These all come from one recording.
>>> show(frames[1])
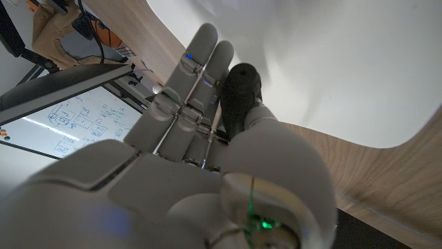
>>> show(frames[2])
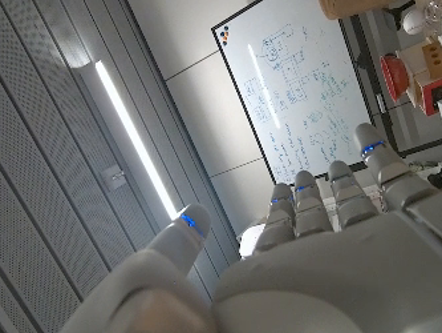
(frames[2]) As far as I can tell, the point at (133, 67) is 228.0 cm from the camera.
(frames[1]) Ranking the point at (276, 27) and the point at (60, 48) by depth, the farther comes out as the point at (60, 48).
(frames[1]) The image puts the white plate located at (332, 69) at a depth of 11.0 cm.
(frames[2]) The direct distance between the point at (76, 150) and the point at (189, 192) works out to 98.4 cm.
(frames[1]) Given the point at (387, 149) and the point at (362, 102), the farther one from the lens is the point at (387, 149).
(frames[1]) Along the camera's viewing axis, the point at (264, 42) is 12.5 cm out.
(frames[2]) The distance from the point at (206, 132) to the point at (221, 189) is 50.2 cm.
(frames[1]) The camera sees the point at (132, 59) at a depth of 95.9 cm.
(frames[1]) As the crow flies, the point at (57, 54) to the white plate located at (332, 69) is 182.7 cm.
